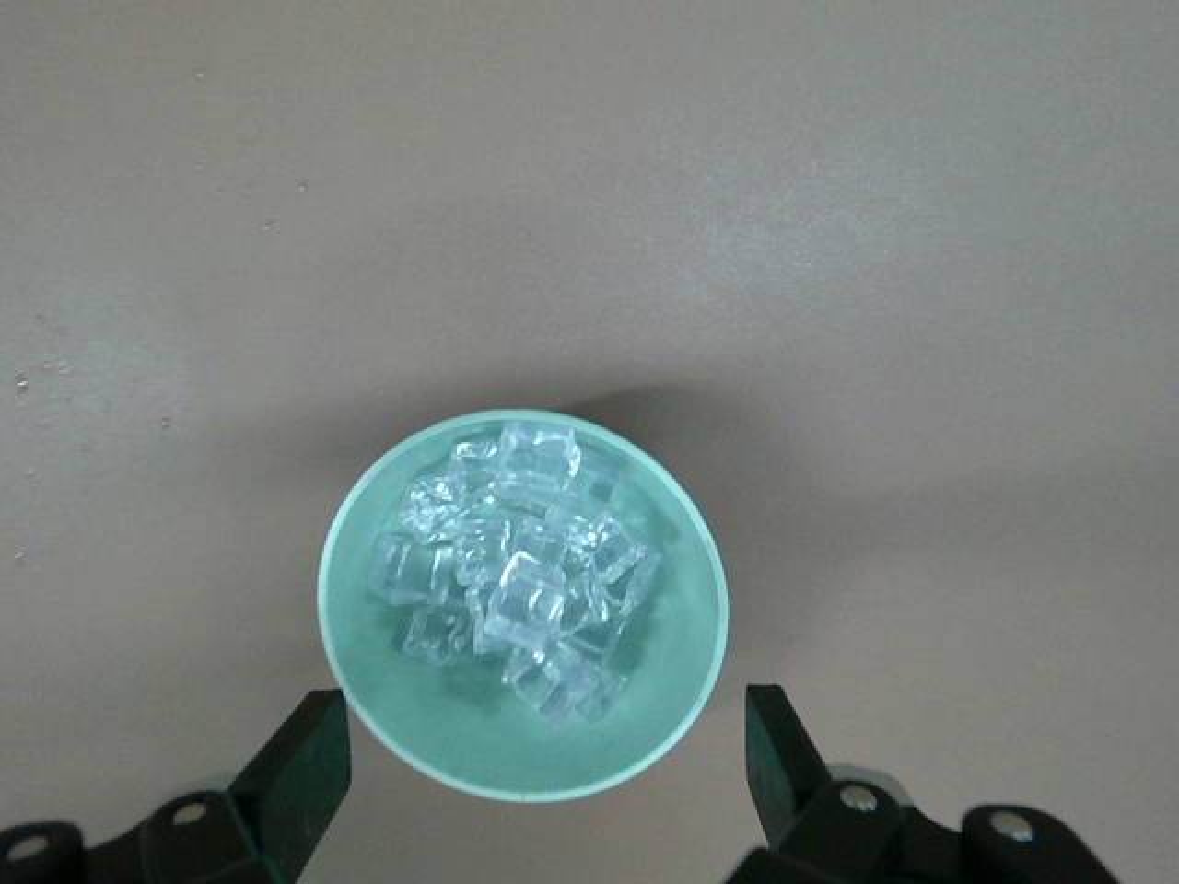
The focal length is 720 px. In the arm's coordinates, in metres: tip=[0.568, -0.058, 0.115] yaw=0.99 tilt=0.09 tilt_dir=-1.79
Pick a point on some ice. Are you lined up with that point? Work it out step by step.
Ice: pixel (525, 603)
Going straight down, the gripper lands at: (583, 575)
Gap right in the picture ≈ -0.020 m
Gap up in the picture ≈ -0.011 m
Picture right, in the arm's axes = (cos(yaw), sin(yaw)) = (cos(0.99), sin(0.99)) = (0.549, 0.836)
Picture up, in the arm's axes = (-sin(yaw), cos(yaw)) = (-0.836, 0.549)
Move = gap right × picture right + gap up × picture up = -0.020 × (0.549, 0.836) + (-0.011) × (-0.836, 0.549) = (-0.002, -0.023) m
Goal = tip + move = (0.568, -0.058) + (-0.002, -0.023) = (0.566, -0.081) m
Distance to move = √((-0.002)² + (-0.023)²) = 0.023 m
Lined up (within 0.02 m)? 0.023 ≥ 0.02, so no
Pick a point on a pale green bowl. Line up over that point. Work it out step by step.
Pale green bowl: pixel (452, 722)
Going straight down, the gripper lands at: (583, 575)
Gap right in the picture ≈ -0.048 m
Gap up in the picture ≈ -0.056 m
Picture right, in the arm's axes = (cos(yaw), sin(yaw)) = (cos(0.99), sin(0.99)) = (0.549, 0.836)
Picture up, in the arm's axes = (-sin(yaw), cos(yaw)) = (-0.836, 0.549)
Move = gap right × picture right + gap up × picture up = -0.048 × (0.549, 0.836) + (-0.056) × (-0.836, 0.549) = (0.020, -0.071) m
Goal = tip + move = (0.568, -0.058) + (0.020, -0.071) = (0.588, -0.129) m
Distance to move = √(0.020² + (-0.071)²) = 0.074 m
Lined up before moving (within 0.02 m)? 0.074 ≥ 0.02, so no
